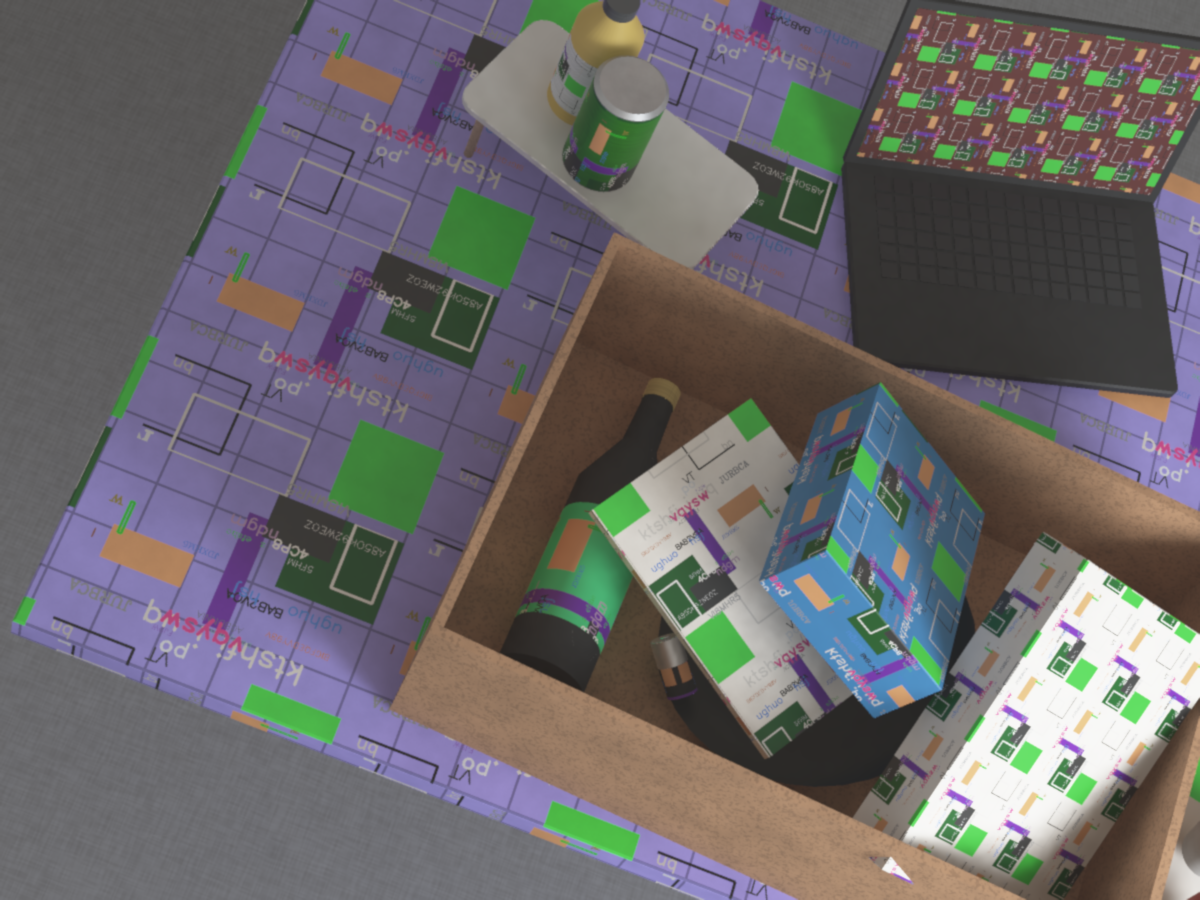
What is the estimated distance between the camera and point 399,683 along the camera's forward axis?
2004 mm

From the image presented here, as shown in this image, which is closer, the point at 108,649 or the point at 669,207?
the point at 108,649

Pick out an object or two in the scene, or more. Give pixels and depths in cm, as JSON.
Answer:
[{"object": "can", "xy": [615, 123], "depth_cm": 207.2}, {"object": "book", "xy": [714, 567], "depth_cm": 197.9}]

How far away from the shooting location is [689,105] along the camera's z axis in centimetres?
233.4

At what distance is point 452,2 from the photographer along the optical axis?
91.24 inches

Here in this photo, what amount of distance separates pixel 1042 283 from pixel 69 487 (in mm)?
1246

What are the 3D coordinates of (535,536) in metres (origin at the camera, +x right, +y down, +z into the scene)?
(-0.055, 0.073, 2.090)

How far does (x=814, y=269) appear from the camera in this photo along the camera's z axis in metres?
2.29

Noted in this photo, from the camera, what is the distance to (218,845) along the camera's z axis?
2.81 meters

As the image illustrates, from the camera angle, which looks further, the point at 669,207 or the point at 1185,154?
the point at 1185,154

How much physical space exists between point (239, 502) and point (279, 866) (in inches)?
35.27

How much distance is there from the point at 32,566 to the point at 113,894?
408 millimetres

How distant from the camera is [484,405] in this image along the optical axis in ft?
7.01

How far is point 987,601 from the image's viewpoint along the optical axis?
2.17 meters

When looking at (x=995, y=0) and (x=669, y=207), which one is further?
(x=995, y=0)

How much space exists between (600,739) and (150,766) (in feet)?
3.56

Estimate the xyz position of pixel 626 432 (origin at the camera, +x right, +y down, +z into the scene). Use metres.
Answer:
(0.023, -0.015, 2.108)

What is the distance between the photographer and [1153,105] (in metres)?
2.31
